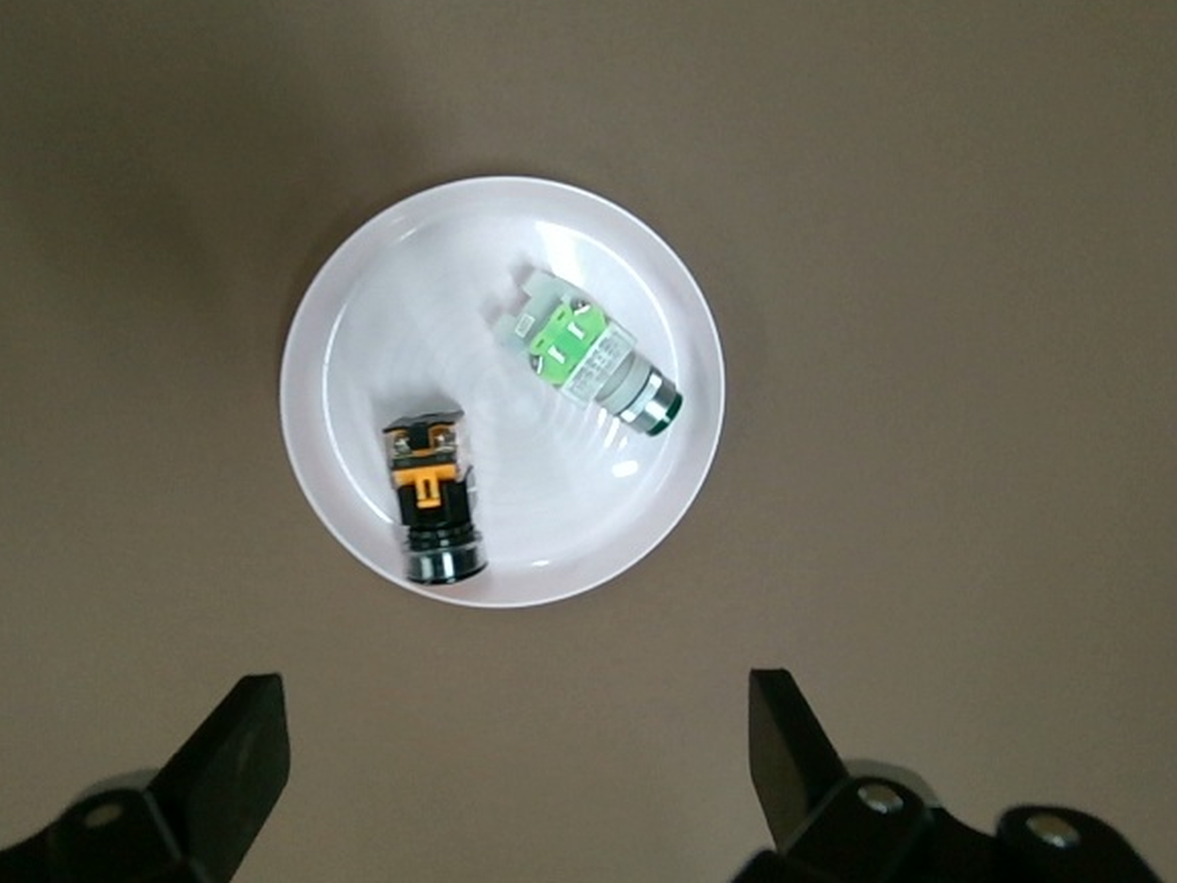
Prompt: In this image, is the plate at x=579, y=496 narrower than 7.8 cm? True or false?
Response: False

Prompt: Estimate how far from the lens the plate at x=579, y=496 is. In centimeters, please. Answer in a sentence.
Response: The camera sees the plate at x=579, y=496 at a depth of 35.4 cm.

